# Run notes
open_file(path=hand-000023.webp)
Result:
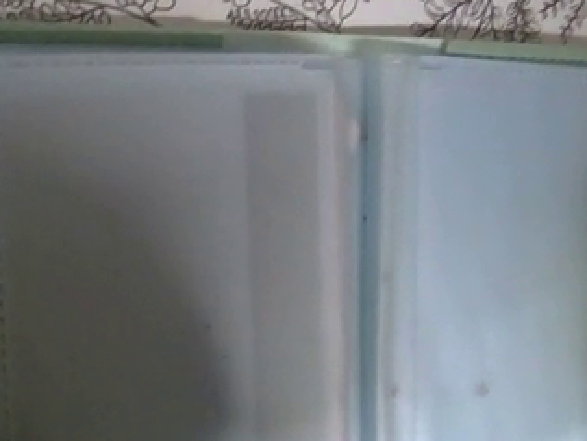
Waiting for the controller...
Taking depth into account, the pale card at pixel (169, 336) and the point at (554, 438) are 3.8 inches apart.
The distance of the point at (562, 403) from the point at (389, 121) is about 3.0 inches.
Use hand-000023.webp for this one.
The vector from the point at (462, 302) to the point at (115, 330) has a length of 2.7 inches.
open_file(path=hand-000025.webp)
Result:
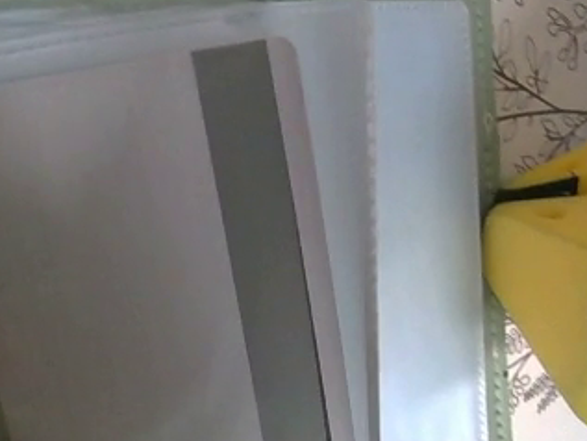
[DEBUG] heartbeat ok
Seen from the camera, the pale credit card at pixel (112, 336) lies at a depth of 4.0 inches.
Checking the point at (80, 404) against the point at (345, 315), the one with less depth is the point at (80, 404).
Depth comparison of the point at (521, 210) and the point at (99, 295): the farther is the point at (521, 210).
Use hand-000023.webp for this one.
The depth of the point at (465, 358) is 5.5 inches.
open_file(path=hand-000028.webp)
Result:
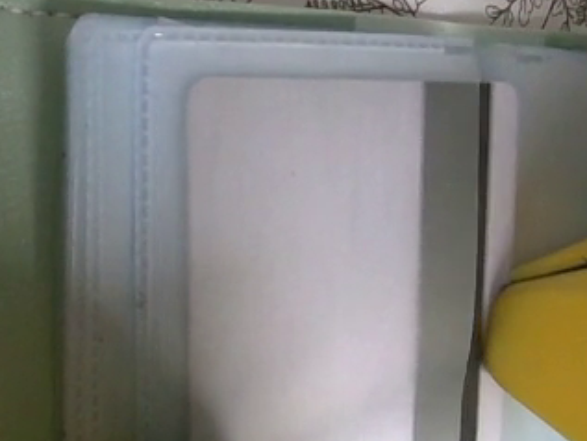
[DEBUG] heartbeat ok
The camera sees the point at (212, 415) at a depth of 3.7 inches.
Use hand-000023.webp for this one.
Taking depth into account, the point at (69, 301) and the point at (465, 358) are 3.1 inches apart.
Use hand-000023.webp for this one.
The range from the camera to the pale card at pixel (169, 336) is 4.1 inches.
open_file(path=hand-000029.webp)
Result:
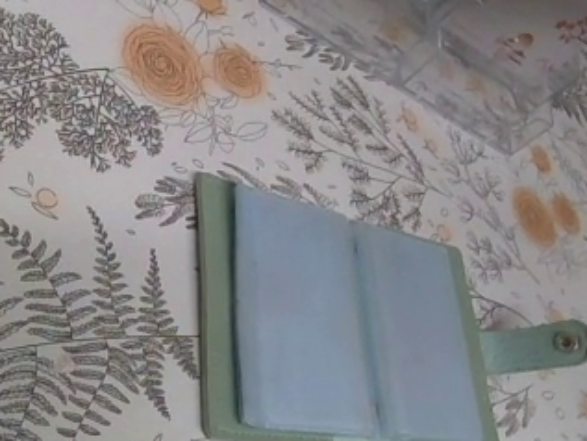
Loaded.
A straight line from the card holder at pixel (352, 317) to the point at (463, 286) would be 3.4 inches long.
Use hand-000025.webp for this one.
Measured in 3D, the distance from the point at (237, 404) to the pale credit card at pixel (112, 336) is 1.0 inches.
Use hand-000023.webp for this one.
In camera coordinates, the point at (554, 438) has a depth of 6.3 inches.
